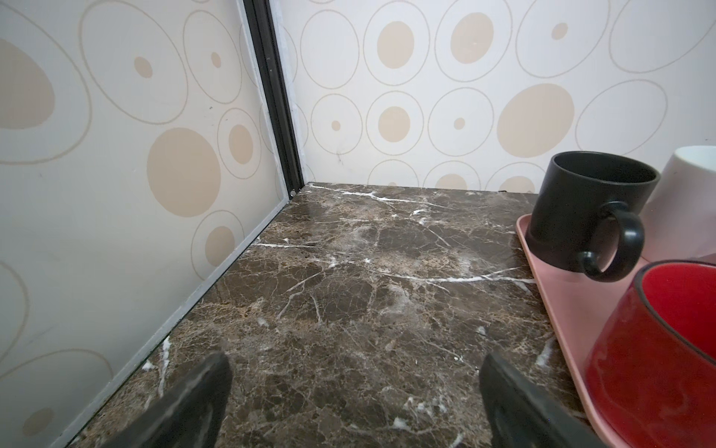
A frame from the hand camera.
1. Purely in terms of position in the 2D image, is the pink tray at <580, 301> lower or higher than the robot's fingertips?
In the 2D image, the pink tray at <580, 301> appears higher than the robot's fingertips.
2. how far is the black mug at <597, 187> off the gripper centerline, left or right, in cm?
Roughly 21.8 cm right for the black mug at <597, 187>.
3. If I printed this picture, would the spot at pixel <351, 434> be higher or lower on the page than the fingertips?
In the picture, the spot at pixel <351, 434> appears lower than the fingertips.
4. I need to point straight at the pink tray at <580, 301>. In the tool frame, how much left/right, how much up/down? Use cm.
The sideways and vertical offset from the gripper's axis to the pink tray at <580, 301> is 21.5 cm right and 7.9 cm down.
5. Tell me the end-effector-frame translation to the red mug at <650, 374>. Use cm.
Go 16.4 cm right, 4.4 cm down and 2.5 cm forward.
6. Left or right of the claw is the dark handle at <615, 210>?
Pretty sure it's right.
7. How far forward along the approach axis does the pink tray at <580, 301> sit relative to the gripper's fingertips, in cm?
11.6 cm or so.
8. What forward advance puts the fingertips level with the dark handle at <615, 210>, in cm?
Roughly 13.2 cm.
